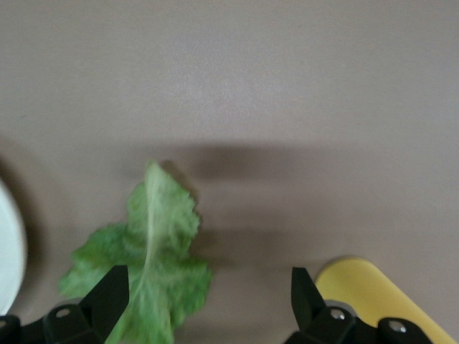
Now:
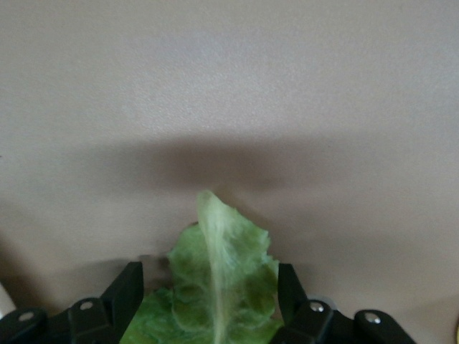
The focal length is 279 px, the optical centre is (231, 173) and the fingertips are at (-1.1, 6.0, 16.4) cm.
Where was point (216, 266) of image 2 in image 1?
[150, 208]
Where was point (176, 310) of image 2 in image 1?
[125, 237]
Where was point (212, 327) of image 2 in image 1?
[147, 250]
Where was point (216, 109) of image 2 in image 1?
[172, 109]
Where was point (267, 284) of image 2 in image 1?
[188, 230]
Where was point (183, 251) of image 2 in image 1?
[136, 199]
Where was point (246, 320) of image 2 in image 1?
[170, 250]
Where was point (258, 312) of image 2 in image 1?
[178, 246]
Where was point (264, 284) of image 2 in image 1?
[186, 229]
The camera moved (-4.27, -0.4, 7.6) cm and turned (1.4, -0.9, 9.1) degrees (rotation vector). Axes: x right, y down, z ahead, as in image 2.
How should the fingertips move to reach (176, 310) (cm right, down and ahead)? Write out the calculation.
Match in image 1: (125, 237)
Lens distortion: small
Corrected for the turn = (125, 237) rotated by (-1.4, 0.9, -9.1) degrees = (141, 259)
Shift in y = 259 - 310 = -51 px
Pixels from centre = 259 - 173 = 86 px
Depth = (focal length * move down - pixels from centre * move ahead) / shift = (279 * (-0.4) - 86 * 7.6) / (-51) = (-111.6 - 653.6) / (-51) = -765.2 / (-51) = 15.0 cm
Right of the camera = (x - centre x) * depth / focal length = (176 - 231) * 15.0 / 279 = -3.0 cm
Down from the camera = (y - centre y) * depth / focal length = (310 - 173) * 15.0 / 279 = 7.4 cm
Offset = (right, down, depth) - fingertips = (-3.0, 7.4, 15.0) - (-1.1, 6.0, 16.4) = (-1.9, 1.4, -1.4) cm
Would closing now pinch that exact spot? maybe
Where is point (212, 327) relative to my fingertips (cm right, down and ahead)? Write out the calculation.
Match in image 1: (147, 250)
Lens distortion: small
Corrected for the turn = (147, 250) rotated by (-1.4, 0.9, -9.1) degrees = (165, 269)
Shift in y = 269 - 327 = -58 px
Pixels from centre = 269 - 173 = 96 px
Depth = (focal length * move down - pixels from centre * move ahead) / shift = (279 * (-0.4) - 96 * 7.6) / (-58) = (-111.6 - 729.6) / (-58) = -841.2 / (-58) = 14.5 cm
Right of the camera = (x - centre x) * depth / focal length = (212 - 231) * 14.5 / 279 = -1.0 cm
Down from the camera = (y - centre y) * depth / focal length = (327 - 173) * 14.5 / 279 = 8.0 cm
Offset = (right, down, depth) - fingertips = (-1.0, 8.0, 14.5) - (-1.1, 6.0, 16.4) = (0.1, 2.0, -1.9) cm
Would closing now pinch that exact spot? no
